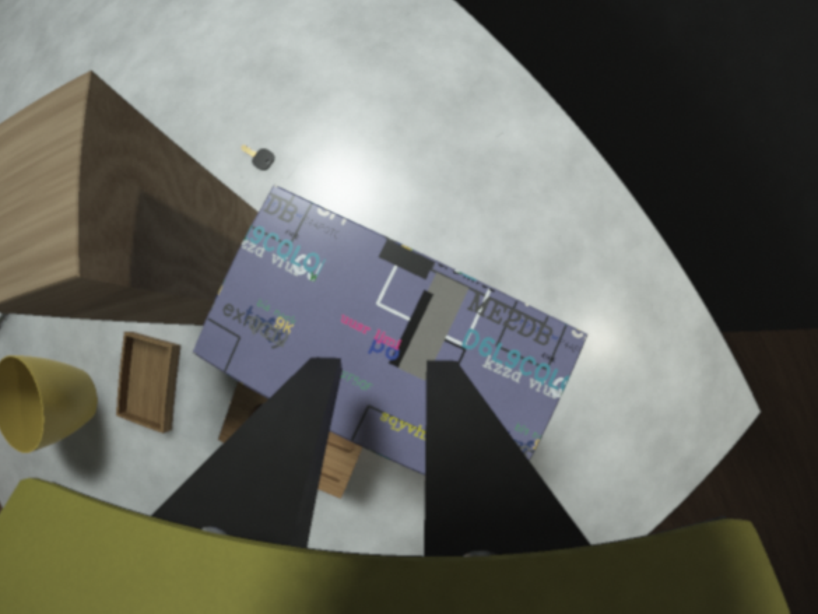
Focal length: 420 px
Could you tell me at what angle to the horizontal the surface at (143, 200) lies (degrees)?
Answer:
90°
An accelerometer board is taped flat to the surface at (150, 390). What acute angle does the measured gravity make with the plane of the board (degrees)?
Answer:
90°
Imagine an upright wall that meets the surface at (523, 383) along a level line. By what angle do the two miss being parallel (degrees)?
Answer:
90°
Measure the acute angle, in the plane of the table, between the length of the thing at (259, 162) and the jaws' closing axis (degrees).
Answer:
31°
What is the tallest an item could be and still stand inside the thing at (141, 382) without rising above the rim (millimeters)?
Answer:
15mm
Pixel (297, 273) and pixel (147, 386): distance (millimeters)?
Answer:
328mm
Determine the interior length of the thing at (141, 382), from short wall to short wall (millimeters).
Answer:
78mm
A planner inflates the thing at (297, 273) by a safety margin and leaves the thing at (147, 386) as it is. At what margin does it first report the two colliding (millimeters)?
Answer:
143mm
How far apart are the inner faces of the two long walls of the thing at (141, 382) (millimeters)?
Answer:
53mm
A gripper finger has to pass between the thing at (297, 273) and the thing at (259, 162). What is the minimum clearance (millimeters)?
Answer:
134mm
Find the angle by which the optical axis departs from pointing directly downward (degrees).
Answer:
3°
